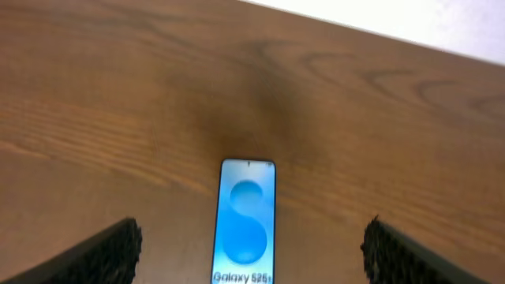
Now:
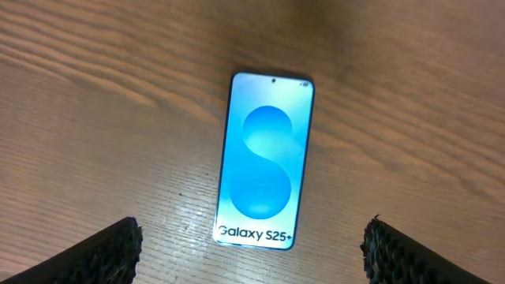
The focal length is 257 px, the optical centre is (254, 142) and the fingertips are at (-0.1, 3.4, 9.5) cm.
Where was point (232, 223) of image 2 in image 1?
[225, 270]
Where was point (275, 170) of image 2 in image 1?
[255, 225]
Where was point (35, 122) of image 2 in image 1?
[81, 202]
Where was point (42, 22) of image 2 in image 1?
[98, 135]
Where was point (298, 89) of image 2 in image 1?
[265, 168]
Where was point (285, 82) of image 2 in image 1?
[256, 164]
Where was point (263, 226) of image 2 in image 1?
[249, 270]
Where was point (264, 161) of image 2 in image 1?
[246, 220]
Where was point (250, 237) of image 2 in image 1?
[239, 280]
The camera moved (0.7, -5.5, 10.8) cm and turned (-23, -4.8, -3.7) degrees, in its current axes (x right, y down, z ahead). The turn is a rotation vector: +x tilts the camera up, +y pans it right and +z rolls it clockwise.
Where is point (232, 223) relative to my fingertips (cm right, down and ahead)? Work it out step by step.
Match in image 1: (225, 270)
Lens distortion: small
Without the rotation = (225, 270) rotated by (23, 4.8, 3.7) degrees = (245, 156)
Parallax in y = 156 - 223 = -67 px
Pixels from centre = 156 - 142 = 14 px
Depth = (focal length × move down - pixels from centre × move ahead) / parallax = (257 × (-5.5) - 14 × 10.8) / (-67) = (-1413.5 - 151.2) / (-67) = -1564.7 / (-67) = 23.4 cm
Right of the camera = (x - centre x) × depth / focal length = (232 - 254) × 23.4 / 257 = -2.0 cm
Down from the camera = (y - centre y) × depth / focal length = (223 - 142) × 23.4 / 257 = 7.4 cm
Offset = (right, down, depth) - fingertips = (-2.0, 7.4, 23.4) - (-0.1, 3.4, 9.5) = (-1.9, 4.0, 13.9) cm
Between the fingers? no
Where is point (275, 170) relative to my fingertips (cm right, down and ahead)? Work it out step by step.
Match in image 1: (255, 225)
Lens distortion: small
Without the rotation = (255, 225) rotated by (23, 4.8, 3.7) degrees = (274, 120)
Parallax in y = 120 - 170 = -50 px
Pixels from centre = 120 - 142 = -22 px
Depth = (focal length × move down - pixels from centre × move ahead) / parallax = (257 × (-5.5) - (-22) × 10.8) / (-50) = (-1413.5 - (-237.6)) / (-50) = -1175.9 / (-50) = 23.5 cm
Right of the camera = (x - centre x) × depth / focal length = (275 - 254) × 23.5 / 257 = 1.9 cm
Down from the camera = (y - centre y) × depth / focal length = (170 - 142) × 23.5 / 257 = 2.6 cm
Offset = (right, down, depth) - fingertips = (1.9, 2.6, 23.5) - (-0.1, 3.4, 9.5) = (2.0, -0.8, 14.0) cm
Between the fingers? no
